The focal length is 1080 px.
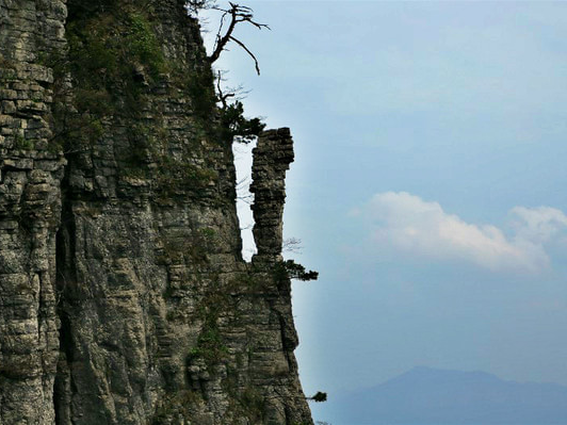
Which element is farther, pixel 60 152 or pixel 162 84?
pixel 162 84

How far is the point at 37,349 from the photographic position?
29.1m

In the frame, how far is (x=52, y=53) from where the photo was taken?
105 ft

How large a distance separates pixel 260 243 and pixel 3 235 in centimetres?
1253

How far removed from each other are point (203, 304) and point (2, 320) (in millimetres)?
9370

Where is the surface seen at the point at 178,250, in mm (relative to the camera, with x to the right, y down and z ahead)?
(-3538, 1293, 36404)

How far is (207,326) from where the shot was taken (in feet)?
120

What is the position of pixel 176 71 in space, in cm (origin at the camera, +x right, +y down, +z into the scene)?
(-378, -497, 3815)

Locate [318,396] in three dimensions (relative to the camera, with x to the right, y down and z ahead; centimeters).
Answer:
(124, 662, 3883)

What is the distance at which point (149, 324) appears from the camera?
35021 millimetres

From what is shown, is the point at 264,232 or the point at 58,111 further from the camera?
the point at 264,232

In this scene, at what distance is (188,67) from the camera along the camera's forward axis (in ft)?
128

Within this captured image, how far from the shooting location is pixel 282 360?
38.4 metres

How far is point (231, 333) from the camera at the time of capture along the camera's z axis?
37.2m

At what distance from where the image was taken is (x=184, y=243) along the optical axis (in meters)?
36.7

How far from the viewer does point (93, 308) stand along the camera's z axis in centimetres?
3329

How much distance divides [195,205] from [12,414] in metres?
11.3

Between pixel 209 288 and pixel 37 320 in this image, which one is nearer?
pixel 37 320

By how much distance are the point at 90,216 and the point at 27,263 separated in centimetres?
467

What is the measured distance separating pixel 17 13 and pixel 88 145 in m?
4.72

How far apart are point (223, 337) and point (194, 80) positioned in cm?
920
